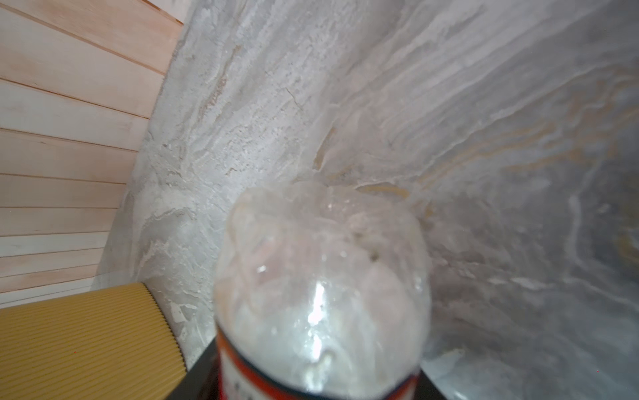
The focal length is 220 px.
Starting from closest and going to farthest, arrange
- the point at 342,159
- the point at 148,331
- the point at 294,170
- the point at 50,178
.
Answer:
the point at 342,159, the point at 294,170, the point at 148,331, the point at 50,178

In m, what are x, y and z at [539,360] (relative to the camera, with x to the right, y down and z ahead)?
(0.078, 0.051, 0.074)

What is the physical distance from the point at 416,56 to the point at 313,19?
2.67 inches

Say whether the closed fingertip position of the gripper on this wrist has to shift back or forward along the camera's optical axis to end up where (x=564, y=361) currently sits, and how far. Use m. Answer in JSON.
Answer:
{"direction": "back", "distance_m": 0.024}

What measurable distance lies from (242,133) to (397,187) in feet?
0.40

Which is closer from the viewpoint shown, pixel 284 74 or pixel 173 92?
pixel 284 74

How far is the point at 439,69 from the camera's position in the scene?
0.300 feet

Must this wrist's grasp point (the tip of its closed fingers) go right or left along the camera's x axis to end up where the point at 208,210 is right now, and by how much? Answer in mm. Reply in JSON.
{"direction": "left", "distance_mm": 89}

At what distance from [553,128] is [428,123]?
0.04 metres

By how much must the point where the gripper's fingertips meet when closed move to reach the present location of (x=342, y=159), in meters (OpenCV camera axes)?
(0.018, -0.069, 0.024)

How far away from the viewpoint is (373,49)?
108mm

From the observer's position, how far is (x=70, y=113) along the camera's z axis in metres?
0.28

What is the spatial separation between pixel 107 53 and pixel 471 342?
39.4 cm

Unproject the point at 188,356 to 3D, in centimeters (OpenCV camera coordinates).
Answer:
(-12.1, 15.2, 22.9)

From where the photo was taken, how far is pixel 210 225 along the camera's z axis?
0.20m

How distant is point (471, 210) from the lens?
8.5 centimetres

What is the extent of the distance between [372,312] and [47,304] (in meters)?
0.33

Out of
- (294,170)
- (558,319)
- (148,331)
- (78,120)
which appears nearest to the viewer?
(558,319)

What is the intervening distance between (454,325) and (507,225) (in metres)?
0.04

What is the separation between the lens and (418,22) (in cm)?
9.6

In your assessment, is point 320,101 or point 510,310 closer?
point 510,310

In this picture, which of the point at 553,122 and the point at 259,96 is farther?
the point at 259,96

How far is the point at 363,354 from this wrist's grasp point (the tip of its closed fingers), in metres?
0.03

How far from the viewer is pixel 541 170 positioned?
7.4 cm

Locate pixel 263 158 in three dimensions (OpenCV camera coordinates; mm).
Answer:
(-30, -25, 157)

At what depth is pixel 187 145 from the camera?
0.743ft

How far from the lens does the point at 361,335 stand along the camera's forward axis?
10.2 cm
